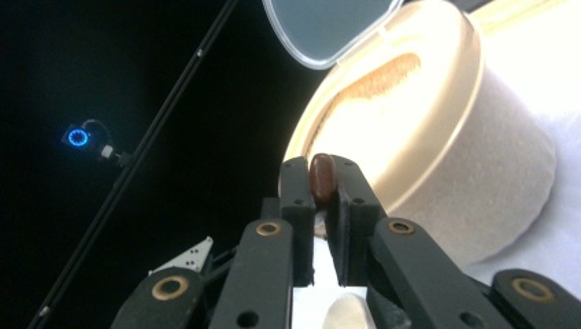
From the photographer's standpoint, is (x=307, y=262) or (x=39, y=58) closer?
(x=307, y=262)

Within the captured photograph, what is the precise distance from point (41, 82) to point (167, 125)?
0.42 metres

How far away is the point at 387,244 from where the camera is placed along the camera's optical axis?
0.07 metres

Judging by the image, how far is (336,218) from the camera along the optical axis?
87mm

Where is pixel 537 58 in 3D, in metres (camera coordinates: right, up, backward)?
(0.242, 0.104, -0.287)

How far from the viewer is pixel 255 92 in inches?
52.15

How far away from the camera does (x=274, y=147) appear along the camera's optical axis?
53.28 inches

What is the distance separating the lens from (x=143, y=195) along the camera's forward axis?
1.13 meters

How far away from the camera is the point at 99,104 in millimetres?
1082

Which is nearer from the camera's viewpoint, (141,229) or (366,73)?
(366,73)

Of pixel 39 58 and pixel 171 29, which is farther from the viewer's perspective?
pixel 171 29

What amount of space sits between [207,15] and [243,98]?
37.5 cm

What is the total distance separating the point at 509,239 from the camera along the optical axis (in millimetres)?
207

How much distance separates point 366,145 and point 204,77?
114.3cm

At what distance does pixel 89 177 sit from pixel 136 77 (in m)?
0.41

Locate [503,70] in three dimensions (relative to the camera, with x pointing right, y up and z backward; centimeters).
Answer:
(23.0, 10.1, -31.6)

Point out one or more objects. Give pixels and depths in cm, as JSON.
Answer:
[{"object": "spoon handle", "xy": [322, 177], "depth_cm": 9.5}, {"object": "container", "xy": [439, 158], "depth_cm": 15.6}]

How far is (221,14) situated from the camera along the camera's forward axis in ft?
4.18
